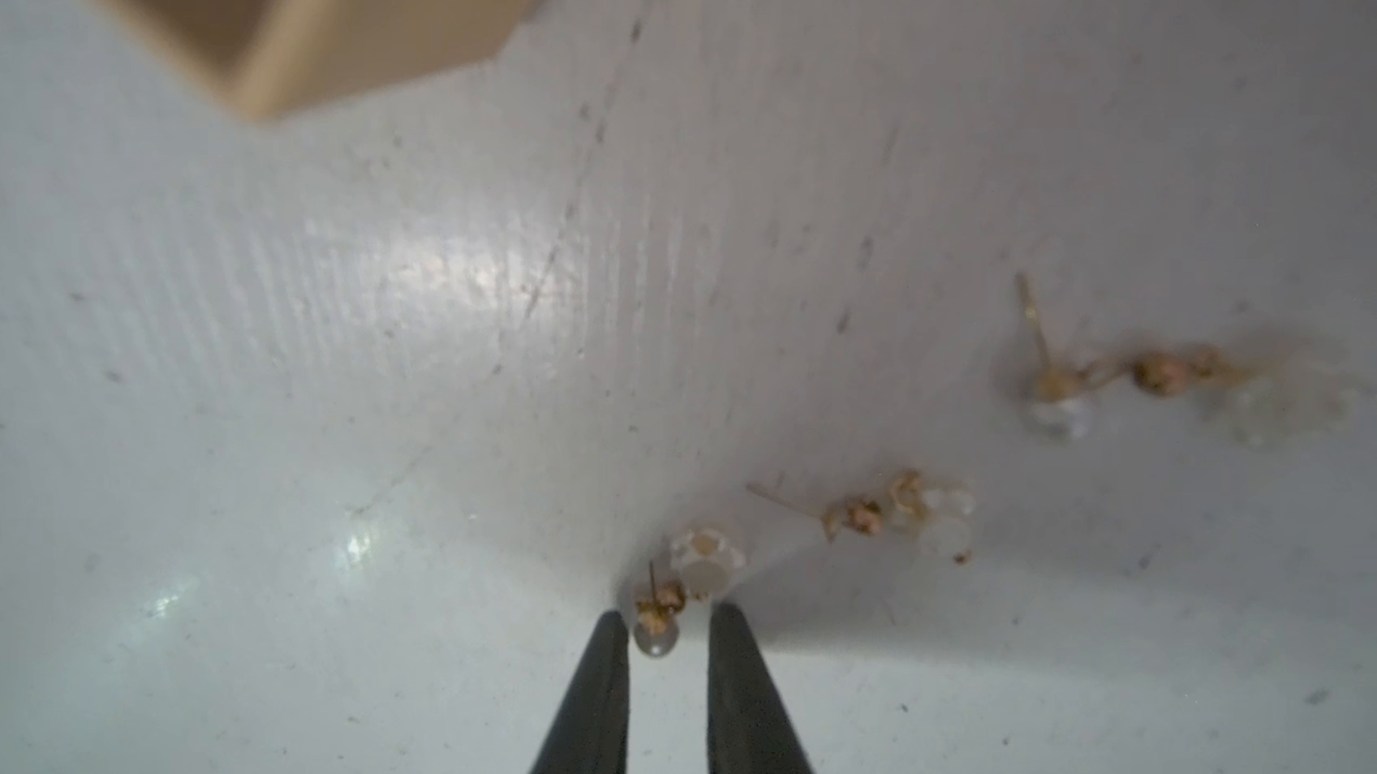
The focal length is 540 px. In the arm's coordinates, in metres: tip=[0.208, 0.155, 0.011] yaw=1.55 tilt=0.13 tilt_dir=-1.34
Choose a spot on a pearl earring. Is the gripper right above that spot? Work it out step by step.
Pearl earring: at (656, 633)
Going straight down, the gripper lands at: (644, 632)
Offset right in the picture ≈ 0.002 m
Offset up in the picture ≈ 0.002 m
Picture right, in the arm's axes = (cos(yaw), sin(yaw)) = (cos(1.55), sin(1.55)) = (0.021, 1.000)
Picture up, in the arm's axes = (-sin(yaw), cos(yaw)) = (-1.000, 0.021)
Move = offset right · picture right + offset up · picture up = 0.002 · (0.021, 1.000) + 0.002 · (-1.000, 0.021) = (-0.002, 0.002) m
New position = tip + move = (0.208, 0.155) + (-0.002, 0.002) = (0.206, 0.157) m
Length of the move = √((-0.002)² + 0.002²) = 0.003 m
Lined up (within 0.02 m)? 0.003 < 0.02, so yes
